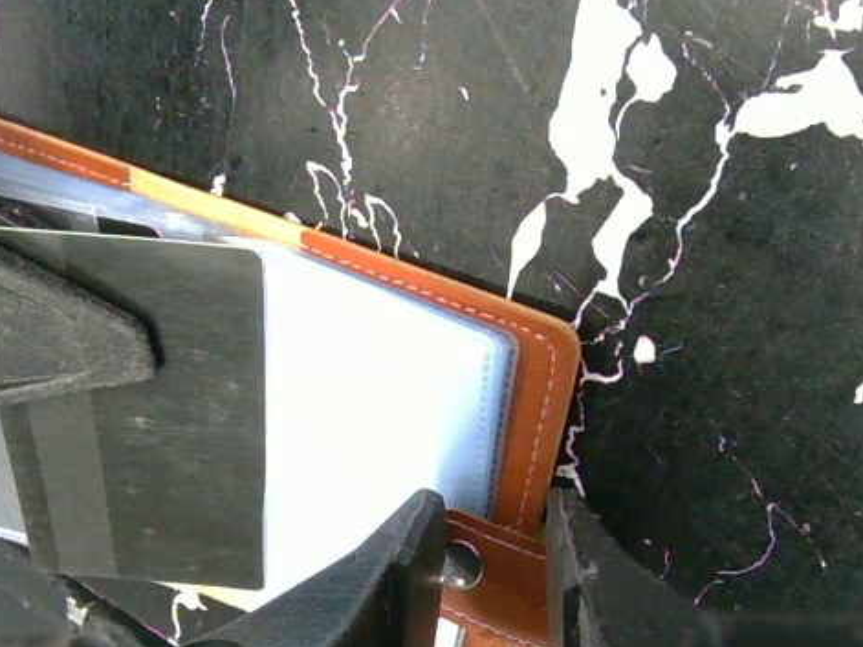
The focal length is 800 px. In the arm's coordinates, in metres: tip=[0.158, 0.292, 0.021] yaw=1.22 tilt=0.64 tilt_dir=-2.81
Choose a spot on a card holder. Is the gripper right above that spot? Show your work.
Card holder: at (495, 611)
Going straight down, the gripper lands at: (491, 507)
Gap right in the image ≈ 0.005 m
Gap up in the image ≈ -0.016 m
Image right, in the arm's axes = (cos(yaw), sin(yaw)) = (cos(1.22), sin(1.22)) = (0.344, 0.939)
Image up, in the arm's axes = (-sin(yaw), cos(yaw)) = (-0.939, 0.344)
Move = gap right * image right + gap up * image up = 0.005 * (0.344, 0.939) + (-0.016) * (-0.939, 0.344) = (0.017, -0.001) m
New position = tip + move = (0.158, 0.292) + (0.017, -0.001) = (0.175, 0.291) m
Distance to move = sqrt(0.017^2 + (-0.001)^2) = 0.017 m
Lined up (within 0.02 m)? 0.017 < 0.02, so yes
